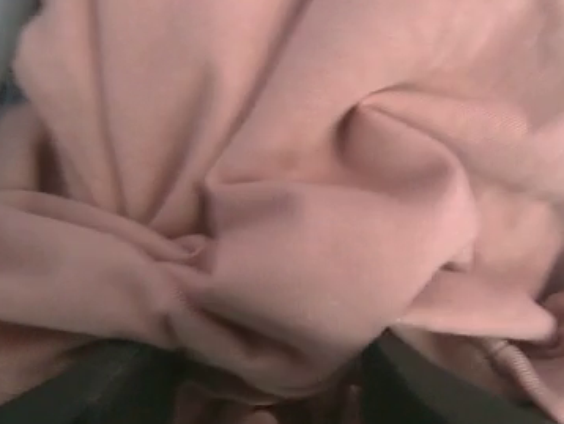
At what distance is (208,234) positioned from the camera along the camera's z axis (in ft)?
0.406

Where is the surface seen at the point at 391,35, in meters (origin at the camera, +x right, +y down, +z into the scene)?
(0.022, -0.035, 0.126)

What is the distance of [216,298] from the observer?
112mm

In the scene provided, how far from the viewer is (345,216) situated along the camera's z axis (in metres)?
0.115

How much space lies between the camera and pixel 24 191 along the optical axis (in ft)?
0.407

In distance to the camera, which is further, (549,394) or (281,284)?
(549,394)

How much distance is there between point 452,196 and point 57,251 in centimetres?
7.6

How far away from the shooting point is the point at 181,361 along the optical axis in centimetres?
13.4

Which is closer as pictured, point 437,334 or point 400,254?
point 400,254

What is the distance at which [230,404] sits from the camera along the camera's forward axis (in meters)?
0.136

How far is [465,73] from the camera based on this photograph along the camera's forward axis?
0.137 m

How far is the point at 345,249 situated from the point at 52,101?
6.4cm

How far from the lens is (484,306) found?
0.438 feet

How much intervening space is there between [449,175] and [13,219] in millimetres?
85

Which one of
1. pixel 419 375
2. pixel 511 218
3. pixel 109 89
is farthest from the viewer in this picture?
pixel 511 218

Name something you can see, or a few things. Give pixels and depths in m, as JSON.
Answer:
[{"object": "pink t-shirt", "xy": [312, 101], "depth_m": 0.123}]

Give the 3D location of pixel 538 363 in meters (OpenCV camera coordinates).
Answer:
(0.062, 0.037, 0.148)
